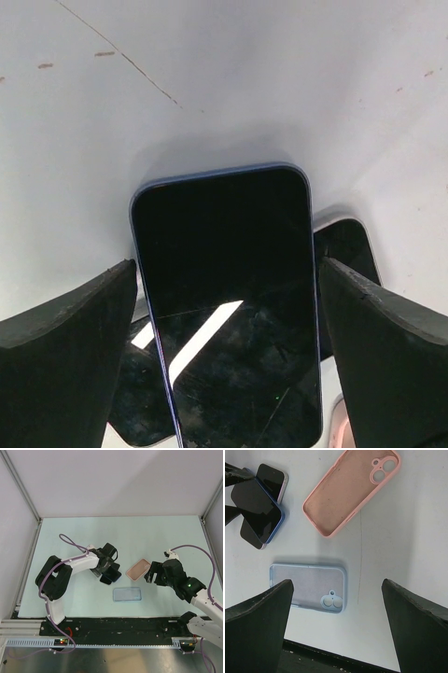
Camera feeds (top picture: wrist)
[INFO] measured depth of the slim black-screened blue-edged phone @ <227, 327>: 16 cm
